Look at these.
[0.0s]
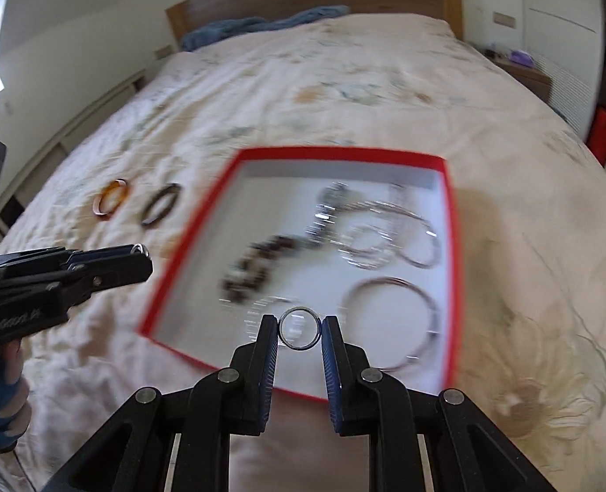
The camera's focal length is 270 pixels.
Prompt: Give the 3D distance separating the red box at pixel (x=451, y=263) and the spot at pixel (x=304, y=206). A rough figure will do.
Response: Just about 0.14 metres.

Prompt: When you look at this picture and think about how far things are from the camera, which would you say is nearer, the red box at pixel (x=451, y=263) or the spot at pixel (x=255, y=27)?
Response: It looks like the red box at pixel (x=451, y=263) is nearer.

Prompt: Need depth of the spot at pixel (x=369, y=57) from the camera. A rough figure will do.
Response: The depth is 0.60 metres.

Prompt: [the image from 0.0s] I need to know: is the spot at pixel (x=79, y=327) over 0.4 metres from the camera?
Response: Nope

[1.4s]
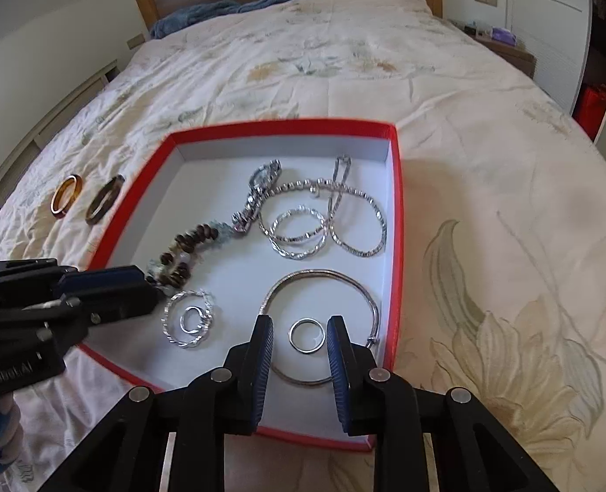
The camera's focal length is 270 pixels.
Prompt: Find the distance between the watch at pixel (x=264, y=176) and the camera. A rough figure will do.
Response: About 0.21 metres.

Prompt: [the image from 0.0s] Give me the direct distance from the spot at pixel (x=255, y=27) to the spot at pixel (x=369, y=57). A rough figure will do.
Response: I'd say 0.90 metres.

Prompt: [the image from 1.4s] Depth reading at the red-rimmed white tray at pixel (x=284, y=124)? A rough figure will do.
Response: I'd say 0.20 metres.

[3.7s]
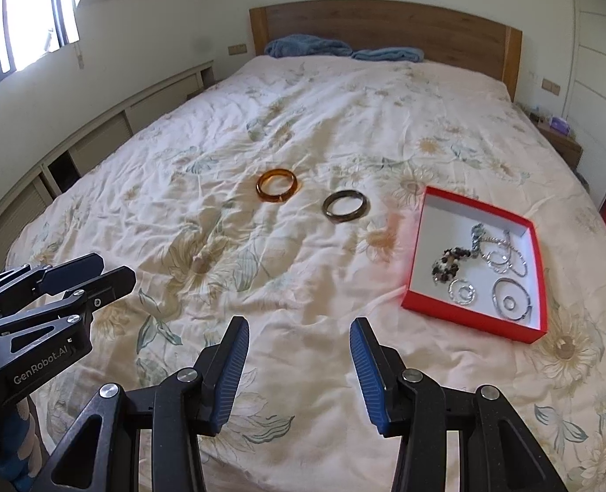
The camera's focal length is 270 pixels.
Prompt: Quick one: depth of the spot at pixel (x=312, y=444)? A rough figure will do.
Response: Depth: 0.21 metres.

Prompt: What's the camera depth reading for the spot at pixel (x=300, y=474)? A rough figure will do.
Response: It's about 0.18 metres away.

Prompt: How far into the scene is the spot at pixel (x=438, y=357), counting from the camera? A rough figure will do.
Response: It's roughly 0.26 metres from the lens.

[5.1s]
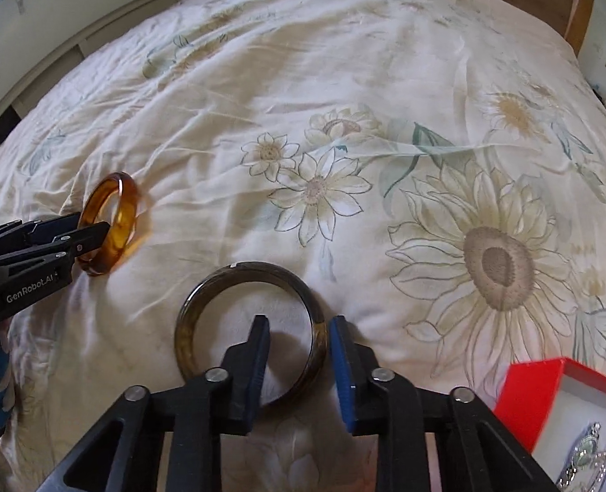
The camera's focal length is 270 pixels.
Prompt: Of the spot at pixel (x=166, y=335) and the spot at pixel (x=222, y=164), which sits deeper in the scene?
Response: The spot at pixel (x=222, y=164) is the farther one.

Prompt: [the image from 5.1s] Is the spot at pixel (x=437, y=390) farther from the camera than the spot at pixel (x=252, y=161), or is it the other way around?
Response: The spot at pixel (x=252, y=161) lies farther out.

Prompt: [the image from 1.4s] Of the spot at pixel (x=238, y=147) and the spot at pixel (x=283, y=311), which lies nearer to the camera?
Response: The spot at pixel (x=283, y=311) is the nearer one.

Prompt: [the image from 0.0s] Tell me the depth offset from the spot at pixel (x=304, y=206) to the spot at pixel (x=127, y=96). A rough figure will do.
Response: 1.27 metres behind.

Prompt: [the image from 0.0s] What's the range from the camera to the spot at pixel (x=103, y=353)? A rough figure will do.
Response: That's 0.20 metres.

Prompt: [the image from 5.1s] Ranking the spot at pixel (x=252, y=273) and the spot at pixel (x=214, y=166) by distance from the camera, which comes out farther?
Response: The more distant is the spot at pixel (x=214, y=166).

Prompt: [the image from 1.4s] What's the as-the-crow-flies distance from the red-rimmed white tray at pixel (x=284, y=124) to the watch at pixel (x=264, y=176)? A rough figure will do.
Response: The distance is about 0.05 metres.

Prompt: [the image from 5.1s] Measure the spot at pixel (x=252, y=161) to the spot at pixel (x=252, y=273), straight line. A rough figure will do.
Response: About 0.08 metres, straight-line.

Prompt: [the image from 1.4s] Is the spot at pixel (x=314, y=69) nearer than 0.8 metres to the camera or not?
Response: Yep

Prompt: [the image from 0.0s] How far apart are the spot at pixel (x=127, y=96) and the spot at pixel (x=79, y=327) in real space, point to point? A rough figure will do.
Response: 2.11 metres

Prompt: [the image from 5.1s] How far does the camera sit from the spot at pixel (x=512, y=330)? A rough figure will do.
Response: Looks like 0.10 metres.

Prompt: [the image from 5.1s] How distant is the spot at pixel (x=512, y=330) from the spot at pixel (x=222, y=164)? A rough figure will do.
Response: Close to 0.20 metres.

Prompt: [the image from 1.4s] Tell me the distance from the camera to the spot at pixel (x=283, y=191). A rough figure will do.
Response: 0.20 metres or so.

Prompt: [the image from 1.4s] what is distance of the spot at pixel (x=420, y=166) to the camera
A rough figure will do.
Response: 0.19 metres.

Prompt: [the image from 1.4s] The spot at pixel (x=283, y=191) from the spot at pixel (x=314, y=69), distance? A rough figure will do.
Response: Close to 0.28 metres.

